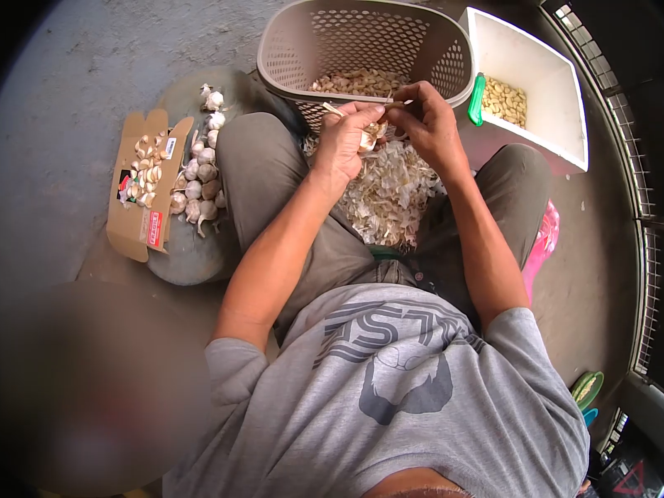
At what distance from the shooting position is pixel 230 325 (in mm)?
309

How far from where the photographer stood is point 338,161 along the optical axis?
31.3cm

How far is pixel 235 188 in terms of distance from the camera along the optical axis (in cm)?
34.8

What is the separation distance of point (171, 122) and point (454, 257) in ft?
2.42

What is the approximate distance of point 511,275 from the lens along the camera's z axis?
29.2cm

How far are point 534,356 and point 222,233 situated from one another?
24.58 inches

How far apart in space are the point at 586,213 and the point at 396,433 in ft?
4.43

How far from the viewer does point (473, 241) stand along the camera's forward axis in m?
0.31

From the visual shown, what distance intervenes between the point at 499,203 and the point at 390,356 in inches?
11.67

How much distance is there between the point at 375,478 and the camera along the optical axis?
0.12m

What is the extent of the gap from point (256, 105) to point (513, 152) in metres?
0.55

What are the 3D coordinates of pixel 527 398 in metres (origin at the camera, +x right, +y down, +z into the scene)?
(0.185, 0.142, 0.157)

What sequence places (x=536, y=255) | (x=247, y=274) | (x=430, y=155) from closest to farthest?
(x=430, y=155)
(x=247, y=274)
(x=536, y=255)

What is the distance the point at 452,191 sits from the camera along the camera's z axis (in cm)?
31.3

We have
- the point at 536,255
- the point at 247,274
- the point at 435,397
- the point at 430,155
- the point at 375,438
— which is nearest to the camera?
the point at 375,438

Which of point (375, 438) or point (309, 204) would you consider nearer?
point (375, 438)

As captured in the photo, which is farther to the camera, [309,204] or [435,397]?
[309,204]

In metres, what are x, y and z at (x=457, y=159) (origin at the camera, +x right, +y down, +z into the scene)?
(0.158, -0.118, 0.283)

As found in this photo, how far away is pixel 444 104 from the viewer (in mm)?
259

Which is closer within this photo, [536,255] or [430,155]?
[430,155]

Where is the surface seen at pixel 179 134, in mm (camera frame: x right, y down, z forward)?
(-347, -260, 456)

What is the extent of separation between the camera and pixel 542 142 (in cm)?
41.0

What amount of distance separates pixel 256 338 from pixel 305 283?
11.6cm
